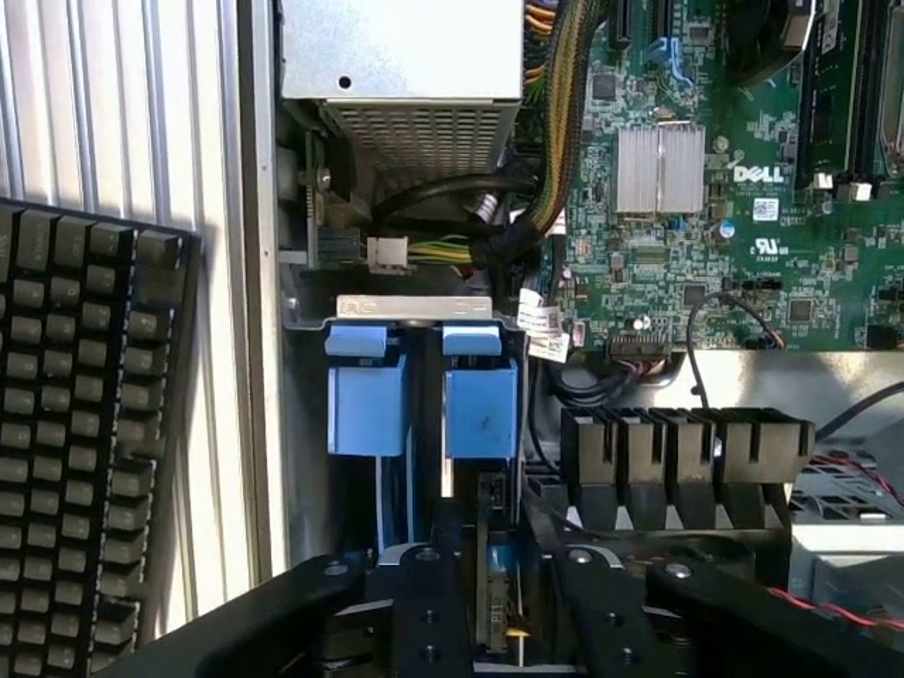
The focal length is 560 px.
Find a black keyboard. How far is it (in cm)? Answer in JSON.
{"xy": [95, 288], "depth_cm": 28.2}
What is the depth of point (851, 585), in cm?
20.3
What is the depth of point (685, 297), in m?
0.30
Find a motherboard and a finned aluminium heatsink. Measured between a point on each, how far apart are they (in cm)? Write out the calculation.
Motherboard: pixel (721, 182), depth ≈ 28.9 cm
Finned aluminium heatsink: pixel (660, 161), depth ≈ 28.0 cm
Difference in the image plane ≈ 3.6 cm
Depth difference = 28.9 - 28.0 = 0.9 cm
Total distance = √(difference in the image plane² + depth difference²) = √(3.6² + 0.9²) = 3.7 cm
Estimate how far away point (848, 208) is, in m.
0.29
